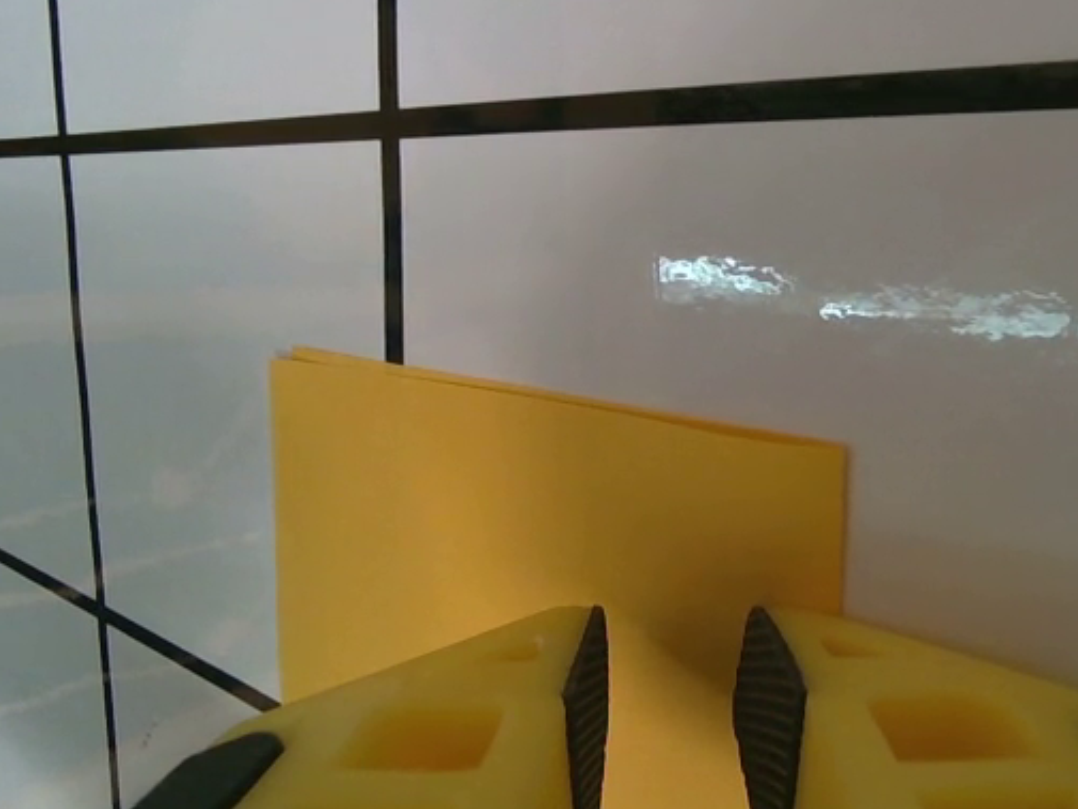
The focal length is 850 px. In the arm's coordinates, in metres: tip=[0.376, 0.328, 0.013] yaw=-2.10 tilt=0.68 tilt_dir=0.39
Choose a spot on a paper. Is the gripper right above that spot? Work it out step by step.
Paper: at (451, 506)
Where the gripper would land: (703, 635)
Gap right in the image ≈ -0.041 m
Gap up in the image ≈ 0.010 m
Image right, in the arm's axes = (cos(yaw), sin(yaw)) = (cos(-2.10), sin(-2.10)) = (-0.505, -0.863)
Image up, in the arm's axes = (-sin(yaw), cos(yaw)) = (0.863, -0.505)
Move = gap right × image right + gap up × image up = -0.041 × (-0.505, -0.863) + 0.010 × (0.863, -0.505) = (0.029, 0.030) m
Target = tip + move = (0.376, 0.328) + (0.029, 0.030) = (0.405, 0.358) m
Distance to move = √(0.029² + 0.030²) = 0.042 m
Lined up (within 0.02 m)? 0.042 ≥ 0.02, so no
